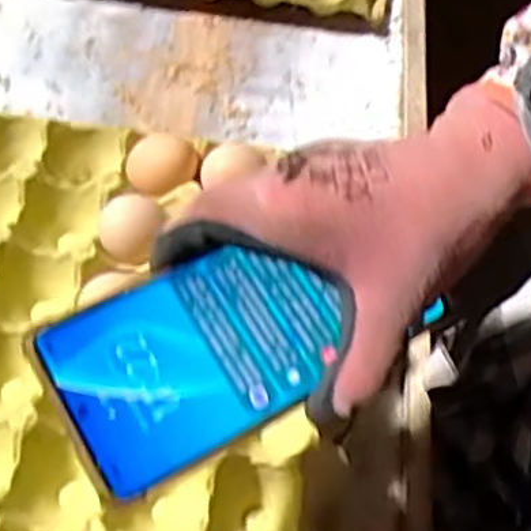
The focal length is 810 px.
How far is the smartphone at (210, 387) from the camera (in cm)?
32.2
